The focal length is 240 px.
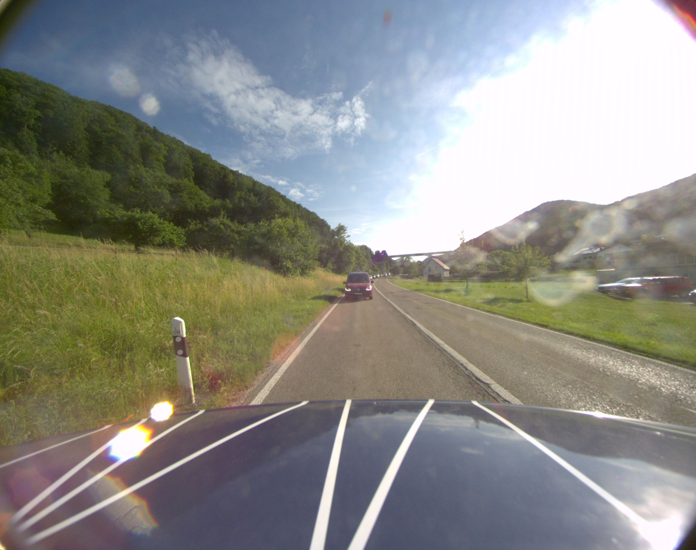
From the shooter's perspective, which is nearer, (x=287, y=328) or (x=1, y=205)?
(x=287, y=328)

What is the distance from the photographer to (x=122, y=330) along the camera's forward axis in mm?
4591

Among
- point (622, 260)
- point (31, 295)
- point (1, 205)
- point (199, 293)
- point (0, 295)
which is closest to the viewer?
point (0, 295)

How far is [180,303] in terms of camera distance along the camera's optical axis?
6.95 m

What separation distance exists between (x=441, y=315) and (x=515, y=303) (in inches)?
316

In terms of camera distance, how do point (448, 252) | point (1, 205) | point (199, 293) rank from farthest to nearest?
point (448, 252) → point (1, 205) → point (199, 293)

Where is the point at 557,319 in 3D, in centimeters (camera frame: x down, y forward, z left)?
(161, 937, -798)

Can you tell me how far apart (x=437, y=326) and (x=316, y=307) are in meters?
6.05

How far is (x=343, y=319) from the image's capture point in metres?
9.31

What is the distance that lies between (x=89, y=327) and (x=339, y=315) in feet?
23.9

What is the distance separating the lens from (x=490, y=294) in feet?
72.0

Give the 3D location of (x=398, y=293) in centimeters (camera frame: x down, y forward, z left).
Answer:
(130, 2029, -405)

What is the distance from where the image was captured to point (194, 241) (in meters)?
34.7

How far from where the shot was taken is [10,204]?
55.0 ft

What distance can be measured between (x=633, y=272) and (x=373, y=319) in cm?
4684

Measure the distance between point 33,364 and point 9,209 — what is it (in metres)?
22.5

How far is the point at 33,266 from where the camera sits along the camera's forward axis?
6.01 metres

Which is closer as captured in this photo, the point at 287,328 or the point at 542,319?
the point at 287,328

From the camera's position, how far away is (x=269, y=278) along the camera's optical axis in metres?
15.7

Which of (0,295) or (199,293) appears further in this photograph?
(199,293)

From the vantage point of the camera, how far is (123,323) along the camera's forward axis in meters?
5.18

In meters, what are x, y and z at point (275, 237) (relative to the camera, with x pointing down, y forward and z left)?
(-3.63, 22.03, 6.63)

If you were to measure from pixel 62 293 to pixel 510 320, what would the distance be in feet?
40.4
